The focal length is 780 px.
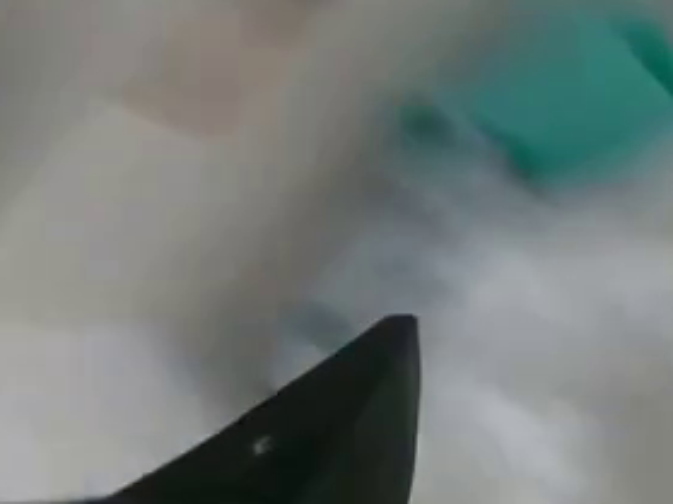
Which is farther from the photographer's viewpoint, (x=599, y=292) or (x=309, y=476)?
(x=599, y=292)

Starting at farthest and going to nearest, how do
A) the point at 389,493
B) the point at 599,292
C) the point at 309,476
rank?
the point at 599,292
the point at 389,493
the point at 309,476

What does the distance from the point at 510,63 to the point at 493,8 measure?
4.0 cm

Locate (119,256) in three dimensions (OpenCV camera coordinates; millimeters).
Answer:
(-84, 1, 342)

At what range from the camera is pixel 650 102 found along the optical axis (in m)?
0.322

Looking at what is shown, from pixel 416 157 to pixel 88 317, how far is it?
0.490 ft

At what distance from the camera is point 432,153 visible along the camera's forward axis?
34.7cm

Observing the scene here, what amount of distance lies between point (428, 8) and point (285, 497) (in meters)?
0.338

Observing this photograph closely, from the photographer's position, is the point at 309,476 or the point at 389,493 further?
the point at 389,493

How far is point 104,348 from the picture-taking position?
34.6 centimetres

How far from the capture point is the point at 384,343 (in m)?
0.094

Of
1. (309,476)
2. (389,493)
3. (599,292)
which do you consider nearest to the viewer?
(309,476)

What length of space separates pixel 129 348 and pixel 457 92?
0.178 m

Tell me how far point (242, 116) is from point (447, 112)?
0.290ft

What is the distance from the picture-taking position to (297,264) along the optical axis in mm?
396

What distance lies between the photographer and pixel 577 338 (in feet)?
0.984

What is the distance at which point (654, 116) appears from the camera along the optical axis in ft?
1.047

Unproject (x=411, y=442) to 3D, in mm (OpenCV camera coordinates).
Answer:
(9, 23, 98)

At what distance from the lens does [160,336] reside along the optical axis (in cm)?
37.0

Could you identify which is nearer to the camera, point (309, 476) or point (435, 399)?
point (309, 476)

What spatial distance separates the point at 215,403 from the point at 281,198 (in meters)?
0.094

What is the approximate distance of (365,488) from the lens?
8.0cm

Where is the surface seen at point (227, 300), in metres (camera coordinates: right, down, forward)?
(-0.048, 0.022, 0.391)
